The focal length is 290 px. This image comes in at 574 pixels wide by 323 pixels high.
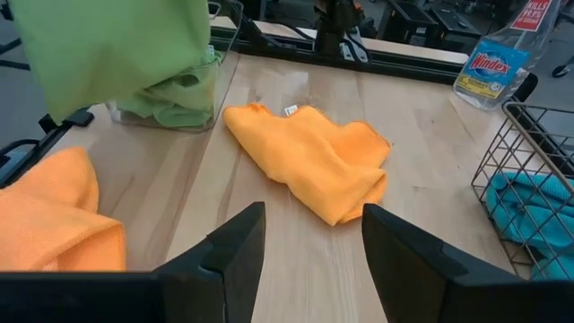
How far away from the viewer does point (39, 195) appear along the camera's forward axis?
25.7 cm

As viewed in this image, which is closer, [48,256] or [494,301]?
[494,301]

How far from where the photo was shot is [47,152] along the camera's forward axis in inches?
13.79

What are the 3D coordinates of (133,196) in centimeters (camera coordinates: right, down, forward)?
(-17.3, 3.7, 32.3)

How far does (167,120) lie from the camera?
1.271 feet

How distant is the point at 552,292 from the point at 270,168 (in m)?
0.322

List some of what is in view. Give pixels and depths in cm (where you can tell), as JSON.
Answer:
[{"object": "green towel", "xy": [117, 45], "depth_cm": 26.6}, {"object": "clear plastic bin", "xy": [213, 82]}]

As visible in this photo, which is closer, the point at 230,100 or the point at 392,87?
the point at 230,100

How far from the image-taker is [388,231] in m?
0.083

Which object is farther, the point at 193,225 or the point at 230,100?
the point at 230,100

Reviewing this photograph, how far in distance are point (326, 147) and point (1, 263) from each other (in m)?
0.308

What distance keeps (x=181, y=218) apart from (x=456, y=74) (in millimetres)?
607

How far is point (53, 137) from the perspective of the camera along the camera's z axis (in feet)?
1.213

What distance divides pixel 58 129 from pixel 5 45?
98.06 inches

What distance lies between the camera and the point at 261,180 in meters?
0.362

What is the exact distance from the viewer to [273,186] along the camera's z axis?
1.178 feet

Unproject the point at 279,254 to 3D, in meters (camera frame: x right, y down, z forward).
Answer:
(-0.009, 0.094, 0.298)

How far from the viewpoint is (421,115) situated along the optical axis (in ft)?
1.692
